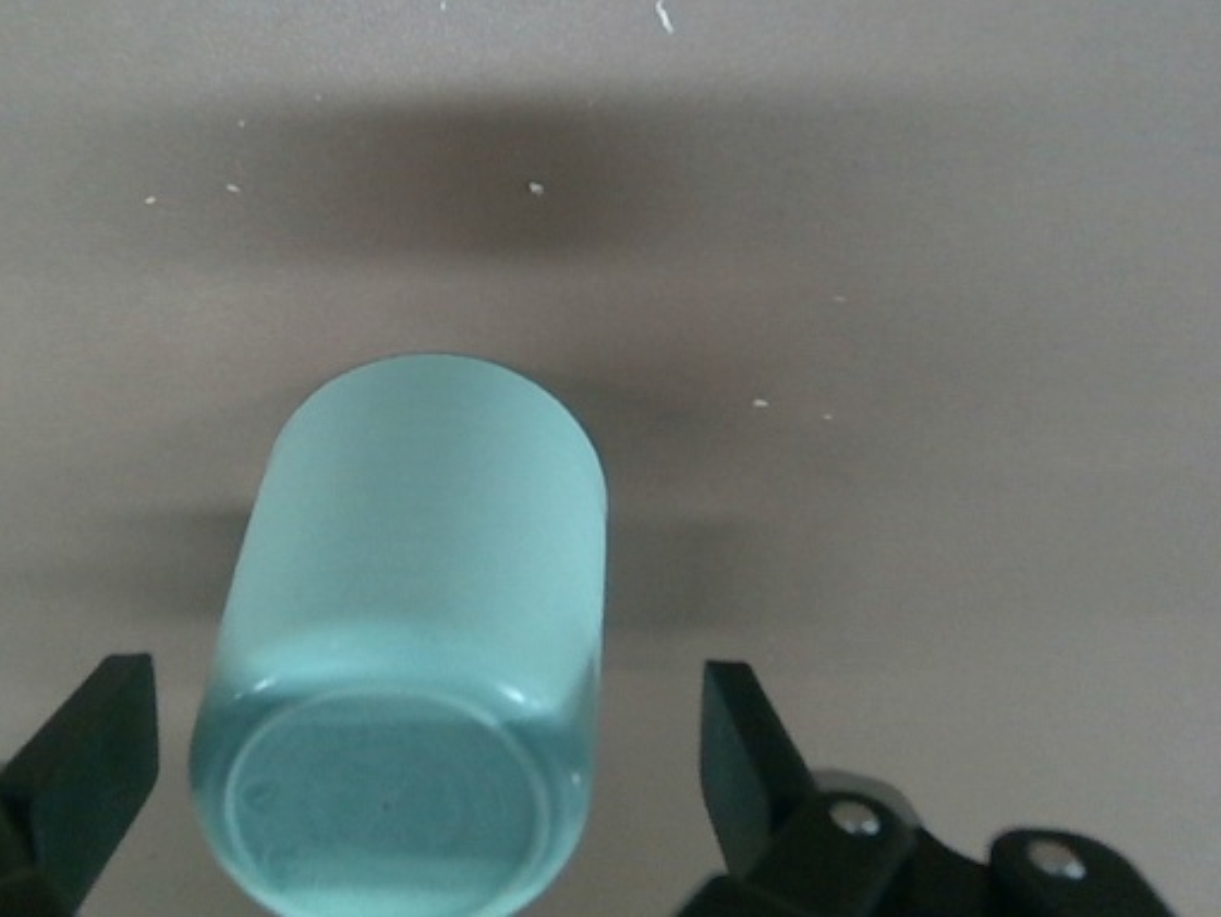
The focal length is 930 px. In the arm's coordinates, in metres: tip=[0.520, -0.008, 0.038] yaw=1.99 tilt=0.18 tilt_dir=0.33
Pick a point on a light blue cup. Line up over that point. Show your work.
Light blue cup: at (393, 743)
Going straight down, the gripper lands at: (438, 683)
Offset right in the picture ≈ -0.003 m
Offset up in the picture ≈ 0.020 m, after correcting for the viewing angle (in raw pixels, the point is below the landing spot)
Picture right, in the arm's axes = (cos(yaw), sin(yaw)) = (cos(1.99), sin(1.99)) = (-0.407, 0.913)
Picture up, in the arm's axes = (-sin(yaw), cos(yaw)) = (-0.913, -0.407)
Move = offset right × picture right + offset up × picture up = -0.003 × (-0.407, 0.913) + 0.020 × (-0.913, -0.407) = (-0.017, -0.011) m
Target = tip + move = (0.520, -0.008) + (-0.017, -0.011) = (0.503, -0.019) m
Distance to move = √((-0.017)² + (-0.011)²) = 0.02025 m
Lined up before the move (within 0.02 m)? 0.02025 ≥ 0.02, so no
